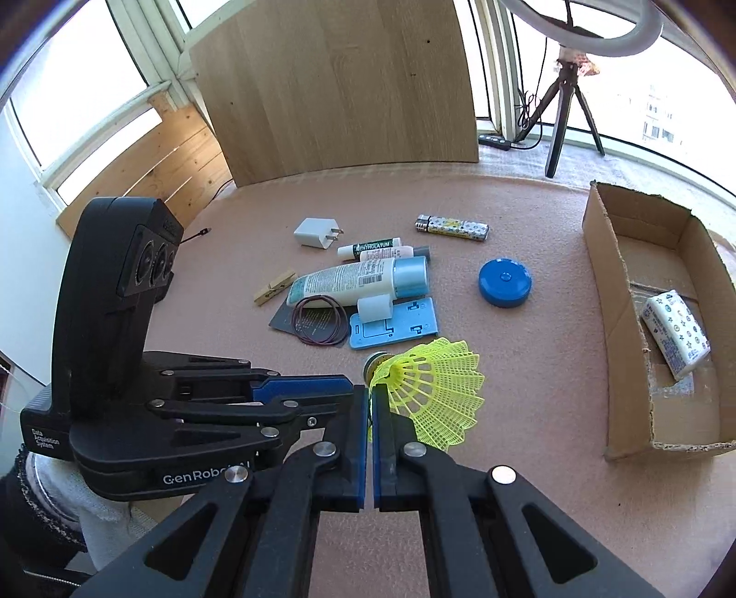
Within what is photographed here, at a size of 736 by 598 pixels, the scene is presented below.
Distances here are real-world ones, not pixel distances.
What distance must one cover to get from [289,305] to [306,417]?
185mm

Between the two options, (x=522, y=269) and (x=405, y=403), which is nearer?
(x=405, y=403)

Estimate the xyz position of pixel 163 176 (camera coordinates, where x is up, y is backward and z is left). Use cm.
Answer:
(33.4, -46.9, 48.2)

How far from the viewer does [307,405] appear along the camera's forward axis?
0.417 ft

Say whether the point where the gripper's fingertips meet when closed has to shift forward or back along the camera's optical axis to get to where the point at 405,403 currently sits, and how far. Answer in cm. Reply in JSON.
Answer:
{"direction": "forward", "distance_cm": 2.4}

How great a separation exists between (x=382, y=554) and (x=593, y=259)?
31.8 cm

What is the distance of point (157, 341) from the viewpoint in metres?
0.353

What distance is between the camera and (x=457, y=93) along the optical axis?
0.980 ft

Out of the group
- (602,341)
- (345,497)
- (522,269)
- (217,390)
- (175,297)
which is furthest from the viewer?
(175,297)

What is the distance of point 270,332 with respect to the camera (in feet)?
0.953

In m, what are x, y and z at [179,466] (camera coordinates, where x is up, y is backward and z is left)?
(-0.046, -0.065, 0.059)

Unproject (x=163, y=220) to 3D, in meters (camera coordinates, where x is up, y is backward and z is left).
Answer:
(0.039, -0.086, 0.082)

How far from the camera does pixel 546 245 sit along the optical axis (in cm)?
25.2

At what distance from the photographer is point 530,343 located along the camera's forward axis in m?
0.205

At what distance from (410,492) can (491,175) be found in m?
0.414

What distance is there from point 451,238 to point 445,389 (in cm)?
19.5

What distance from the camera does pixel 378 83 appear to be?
0.326 m

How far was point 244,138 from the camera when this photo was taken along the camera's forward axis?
47.7 cm

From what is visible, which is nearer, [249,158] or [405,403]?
[405,403]

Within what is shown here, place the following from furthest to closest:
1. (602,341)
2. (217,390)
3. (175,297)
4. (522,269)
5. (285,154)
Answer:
(285,154) → (175,297) → (522,269) → (602,341) → (217,390)

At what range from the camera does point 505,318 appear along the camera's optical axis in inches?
8.82

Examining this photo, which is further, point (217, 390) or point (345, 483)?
point (217, 390)

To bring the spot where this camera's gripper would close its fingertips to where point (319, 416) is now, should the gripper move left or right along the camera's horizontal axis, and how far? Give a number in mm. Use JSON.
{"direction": "left", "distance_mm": 24}

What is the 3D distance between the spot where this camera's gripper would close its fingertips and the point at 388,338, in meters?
0.114

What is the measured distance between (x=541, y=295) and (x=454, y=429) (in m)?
0.158

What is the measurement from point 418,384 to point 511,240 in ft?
0.678

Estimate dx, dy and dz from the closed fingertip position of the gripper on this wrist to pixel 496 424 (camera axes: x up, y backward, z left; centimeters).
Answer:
(-3.9, -5.1, -9.1)
